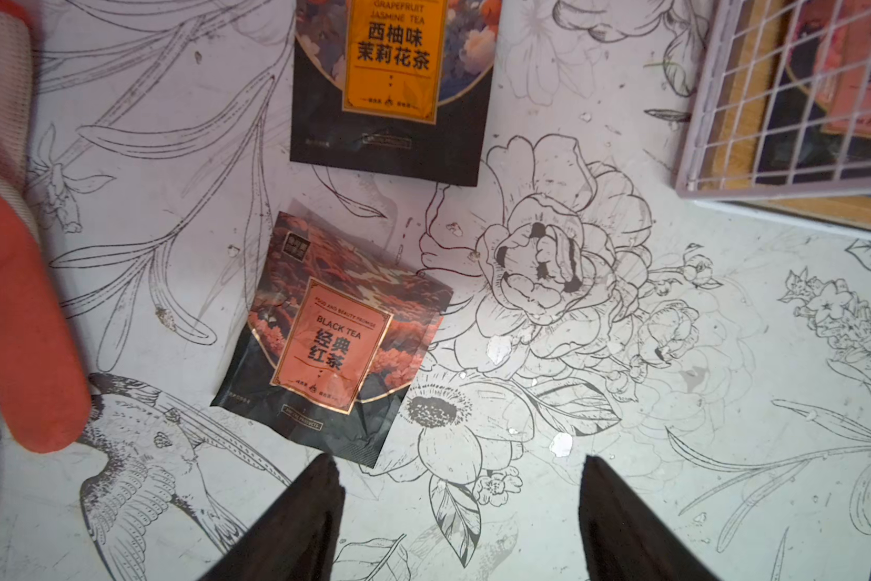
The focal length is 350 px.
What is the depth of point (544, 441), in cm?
17.4
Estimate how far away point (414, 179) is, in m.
0.150
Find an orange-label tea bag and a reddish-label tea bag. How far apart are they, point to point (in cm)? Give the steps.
Orange-label tea bag: at (391, 68), depth ≈ 13.8 cm
Reddish-label tea bag: at (335, 337), depth ≈ 15.2 cm
Gap across the image ≈ 10.4 cm
Depth gap = 15.2 - 13.8 = 1.4 cm
Distance = sqrt(gap across the image^2 + depth gap^2) = sqrt(10.4^2 + 1.4^2) = 10.5 cm
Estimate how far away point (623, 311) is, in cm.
16.5
